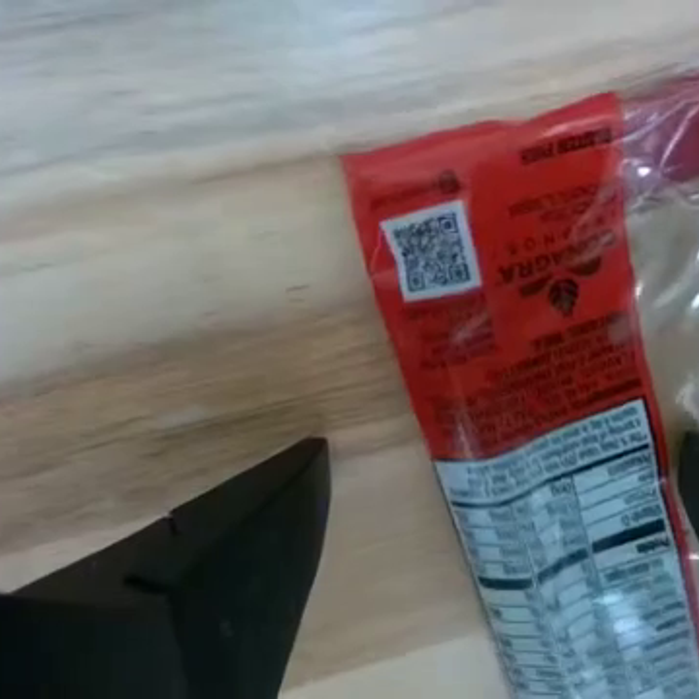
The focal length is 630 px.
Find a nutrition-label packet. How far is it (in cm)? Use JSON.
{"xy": [556, 503], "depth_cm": 10.8}
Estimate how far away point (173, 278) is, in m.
0.09
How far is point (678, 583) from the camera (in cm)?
11.6
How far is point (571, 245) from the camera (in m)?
0.10
